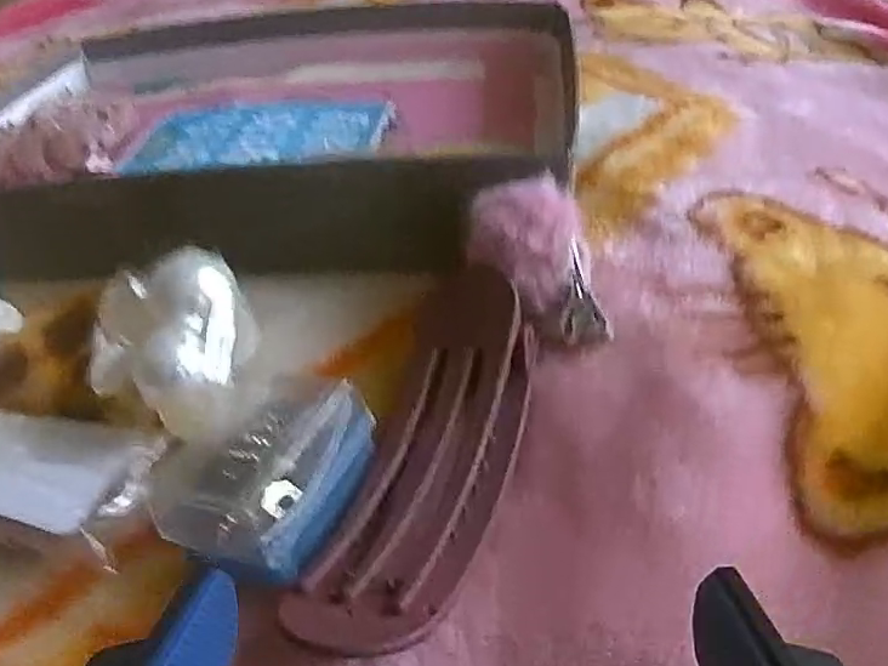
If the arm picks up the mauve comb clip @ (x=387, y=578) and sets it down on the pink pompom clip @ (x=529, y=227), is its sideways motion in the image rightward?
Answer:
yes
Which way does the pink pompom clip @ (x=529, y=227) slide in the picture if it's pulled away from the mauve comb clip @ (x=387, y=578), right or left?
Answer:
right
